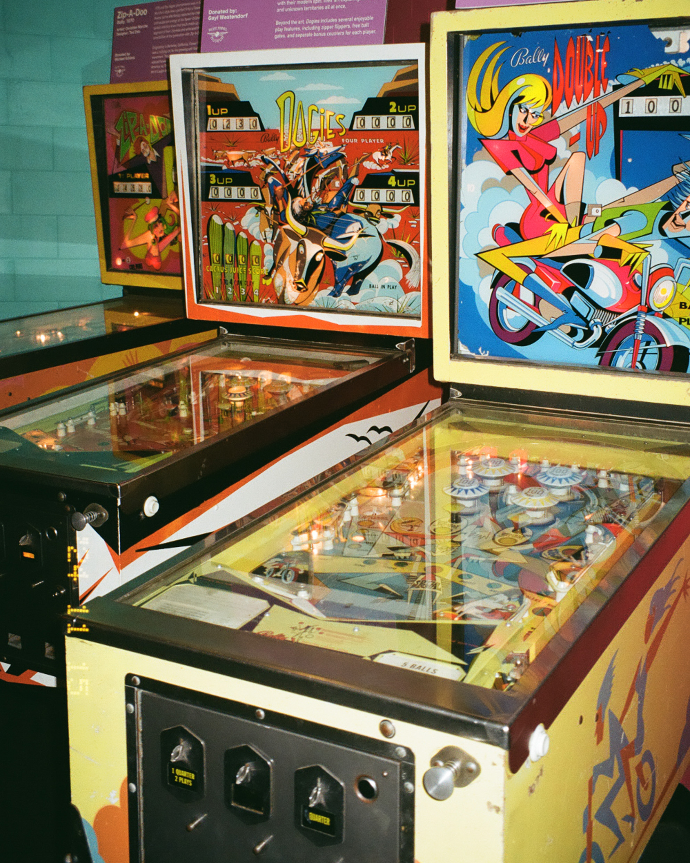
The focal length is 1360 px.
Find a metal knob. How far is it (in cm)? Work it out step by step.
Pixel: (449, 772)
Endpoints: (425, 790), (471, 756)
Span in the image = √((471 - 425)² + (790 - 756)²) = 57 px
Physical span ≈ 6.3 cm
Depth = focal length · physical span / span in the image = 1360 · 6.3 / 57 = 150.3 cm
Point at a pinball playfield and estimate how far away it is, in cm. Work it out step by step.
Pixel: (439, 549)
Endpoints: (137, 601), (676, 489)
Span in the image = √((676 - 137)² + (601 - 489)²) = 551 px
Physical span ≈ 75.1 cm
Depth = focal length · physical span / span in the image = 1360 · 75.1 / 551 = 185.4 cm
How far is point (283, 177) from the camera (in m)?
2.77
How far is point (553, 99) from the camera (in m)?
2.10
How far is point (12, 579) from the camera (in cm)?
220.4
